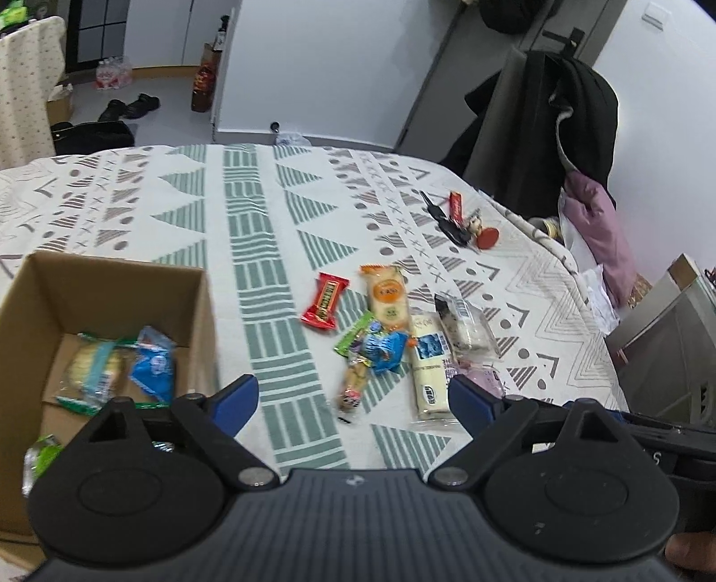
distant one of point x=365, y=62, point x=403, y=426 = Point x=365, y=62.
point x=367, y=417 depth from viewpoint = 279 mm.
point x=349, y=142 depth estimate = 1568 mm.
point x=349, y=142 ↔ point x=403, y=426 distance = 1578 mm.
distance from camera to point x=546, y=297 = 467 mm.
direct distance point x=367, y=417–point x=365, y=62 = 1523 mm.
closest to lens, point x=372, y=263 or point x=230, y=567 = Point x=230, y=567.
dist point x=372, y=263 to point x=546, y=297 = 291 mm.
